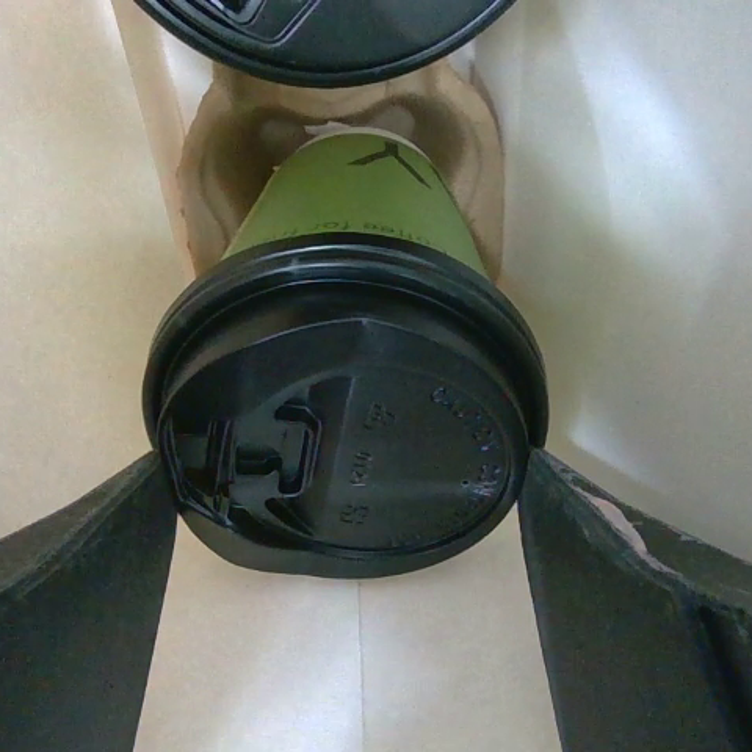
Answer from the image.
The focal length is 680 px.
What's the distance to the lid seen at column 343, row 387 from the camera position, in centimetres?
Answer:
around 13 centimetres
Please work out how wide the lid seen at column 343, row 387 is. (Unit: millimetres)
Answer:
around 80 millimetres
